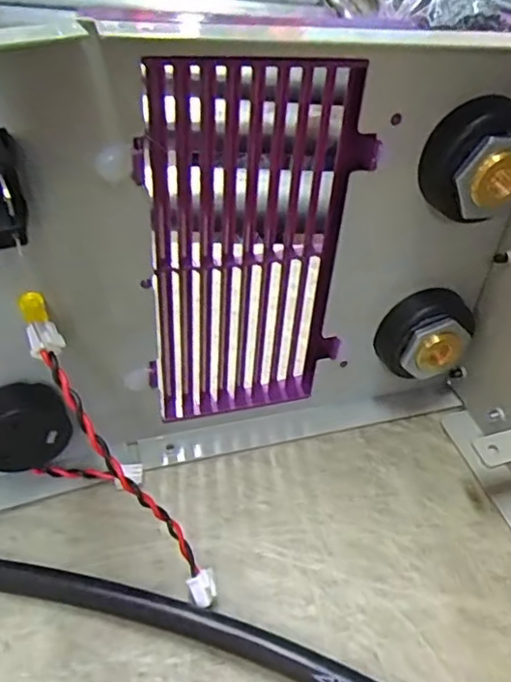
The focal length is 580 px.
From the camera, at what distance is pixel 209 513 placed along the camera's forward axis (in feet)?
0.688

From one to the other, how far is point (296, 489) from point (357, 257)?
0.291 ft

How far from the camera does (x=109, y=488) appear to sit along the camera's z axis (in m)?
0.212

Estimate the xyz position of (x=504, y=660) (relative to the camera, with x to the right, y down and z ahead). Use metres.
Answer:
(0.076, 0.097, 0.178)

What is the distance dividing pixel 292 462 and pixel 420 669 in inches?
3.19

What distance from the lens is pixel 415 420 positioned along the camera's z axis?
0.814ft

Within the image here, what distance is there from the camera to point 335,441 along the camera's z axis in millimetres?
236

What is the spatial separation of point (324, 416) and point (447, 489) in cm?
5.7

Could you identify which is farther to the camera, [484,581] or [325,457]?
[325,457]

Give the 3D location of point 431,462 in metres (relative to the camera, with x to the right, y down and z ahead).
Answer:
(0.070, 0.048, 0.232)

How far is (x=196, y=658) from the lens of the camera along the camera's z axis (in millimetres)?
174

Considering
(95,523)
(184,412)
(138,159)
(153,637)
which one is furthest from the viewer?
(184,412)

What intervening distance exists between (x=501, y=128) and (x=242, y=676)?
0.578 feet

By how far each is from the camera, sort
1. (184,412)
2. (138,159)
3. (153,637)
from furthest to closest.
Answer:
(184,412), (153,637), (138,159)

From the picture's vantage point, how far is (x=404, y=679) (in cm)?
17.3

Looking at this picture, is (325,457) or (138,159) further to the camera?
(325,457)

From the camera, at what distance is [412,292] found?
0.717ft

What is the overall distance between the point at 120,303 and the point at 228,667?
11.1 cm

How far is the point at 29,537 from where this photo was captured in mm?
199

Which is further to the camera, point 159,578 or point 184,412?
point 184,412

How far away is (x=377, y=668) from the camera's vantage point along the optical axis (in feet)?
0.573

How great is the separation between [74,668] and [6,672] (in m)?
0.018

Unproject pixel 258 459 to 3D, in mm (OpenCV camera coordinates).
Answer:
(1, 45, 228)
